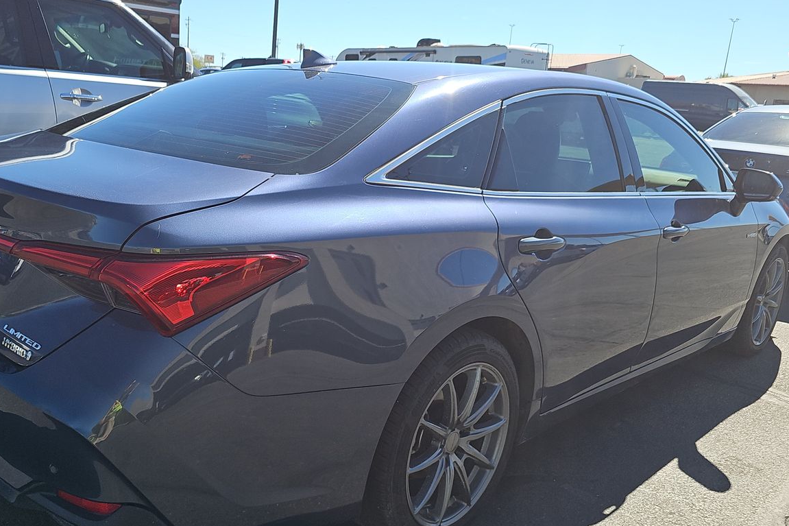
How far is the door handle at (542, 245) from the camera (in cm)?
212.4
